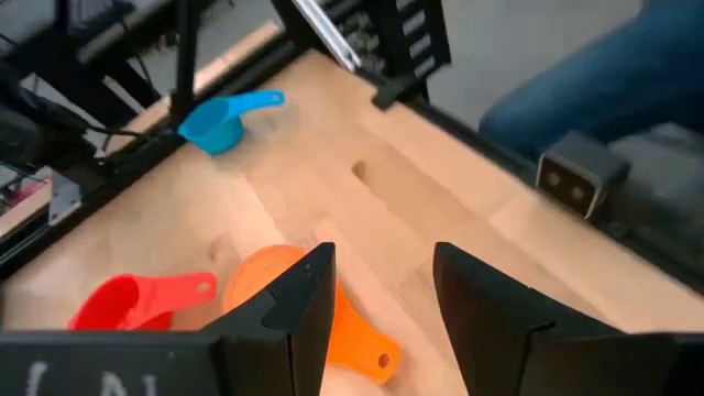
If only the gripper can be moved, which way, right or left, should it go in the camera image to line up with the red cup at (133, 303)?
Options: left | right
left
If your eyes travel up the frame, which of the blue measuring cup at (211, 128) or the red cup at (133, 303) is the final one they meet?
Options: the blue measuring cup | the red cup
the blue measuring cup
